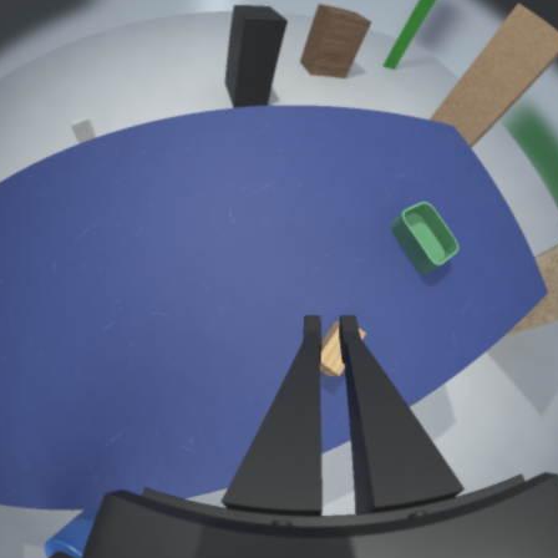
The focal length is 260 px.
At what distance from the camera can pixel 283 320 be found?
0.290m

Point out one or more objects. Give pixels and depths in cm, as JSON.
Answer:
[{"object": "tray", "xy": [427, 234], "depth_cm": 37.1}, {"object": "block", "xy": [333, 351], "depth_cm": 25.2}]

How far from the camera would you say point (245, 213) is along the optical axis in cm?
33.0

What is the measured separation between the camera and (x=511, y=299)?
0.370 metres

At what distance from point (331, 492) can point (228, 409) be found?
994 millimetres

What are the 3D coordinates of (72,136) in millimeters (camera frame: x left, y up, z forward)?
(1435, 969, 1247)

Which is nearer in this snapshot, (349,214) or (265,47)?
(349,214)

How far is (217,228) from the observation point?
316 millimetres

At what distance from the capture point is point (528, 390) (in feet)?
3.752

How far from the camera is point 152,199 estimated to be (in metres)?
0.316

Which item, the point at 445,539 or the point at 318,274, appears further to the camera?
the point at 318,274

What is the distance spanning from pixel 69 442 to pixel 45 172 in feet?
1.346

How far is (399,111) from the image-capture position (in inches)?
74.39

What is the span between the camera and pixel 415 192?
40.5 centimetres

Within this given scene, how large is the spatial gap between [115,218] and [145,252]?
7.3 centimetres

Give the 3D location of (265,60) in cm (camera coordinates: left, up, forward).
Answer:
(11.4, 129.2, 119.6)

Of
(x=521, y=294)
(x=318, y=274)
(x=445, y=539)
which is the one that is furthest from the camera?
(x=521, y=294)

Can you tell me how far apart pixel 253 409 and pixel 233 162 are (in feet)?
1.063
